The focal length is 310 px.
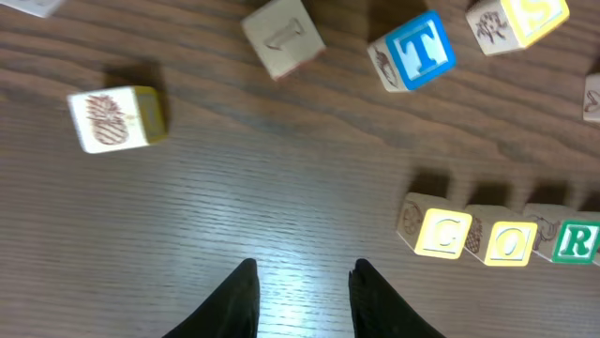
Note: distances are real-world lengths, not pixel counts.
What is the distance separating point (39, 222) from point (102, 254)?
0.041 metres

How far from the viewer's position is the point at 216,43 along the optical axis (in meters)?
0.173

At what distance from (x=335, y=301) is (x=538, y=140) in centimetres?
18.0

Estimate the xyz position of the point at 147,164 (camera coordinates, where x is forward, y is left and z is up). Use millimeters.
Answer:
(184, 94, 3)

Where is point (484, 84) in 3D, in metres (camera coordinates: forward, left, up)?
(0.193, -0.117, 0.054)

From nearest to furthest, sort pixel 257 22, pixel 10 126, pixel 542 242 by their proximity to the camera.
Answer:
pixel 257 22
pixel 10 126
pixel 542 242

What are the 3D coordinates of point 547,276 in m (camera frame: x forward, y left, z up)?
(0.233, -0.190, -0.083)

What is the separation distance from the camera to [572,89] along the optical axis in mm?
199

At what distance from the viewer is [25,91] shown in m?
0.169

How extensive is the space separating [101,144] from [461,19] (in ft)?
0.701

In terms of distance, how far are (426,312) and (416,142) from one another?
5.17 inches

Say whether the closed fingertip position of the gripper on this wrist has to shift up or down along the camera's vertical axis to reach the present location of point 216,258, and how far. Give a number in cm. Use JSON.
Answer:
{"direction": "down", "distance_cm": 2.6}

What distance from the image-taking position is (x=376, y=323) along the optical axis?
6.6cm

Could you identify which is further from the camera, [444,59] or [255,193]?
[255,193]

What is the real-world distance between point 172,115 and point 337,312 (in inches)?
6.93

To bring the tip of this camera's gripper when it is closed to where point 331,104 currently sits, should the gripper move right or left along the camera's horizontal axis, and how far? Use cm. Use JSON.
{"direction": "right", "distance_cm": 1.9}

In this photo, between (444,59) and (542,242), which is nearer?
(444,59)

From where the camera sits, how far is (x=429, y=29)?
153mm

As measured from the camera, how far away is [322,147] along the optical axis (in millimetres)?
193

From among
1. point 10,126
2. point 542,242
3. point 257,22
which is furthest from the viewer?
point 542,242

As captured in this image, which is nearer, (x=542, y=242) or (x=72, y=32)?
(x=72, y=32)

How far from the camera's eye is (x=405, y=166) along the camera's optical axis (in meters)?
0.201

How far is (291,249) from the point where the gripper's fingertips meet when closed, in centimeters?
11.3

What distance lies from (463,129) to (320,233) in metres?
0.117

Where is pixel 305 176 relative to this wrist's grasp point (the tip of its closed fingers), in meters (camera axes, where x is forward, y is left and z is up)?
(0.100, -0.003, 0.030)

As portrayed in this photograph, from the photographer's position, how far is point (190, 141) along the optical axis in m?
0.184

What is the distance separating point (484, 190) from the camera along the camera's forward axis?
8.28 inches
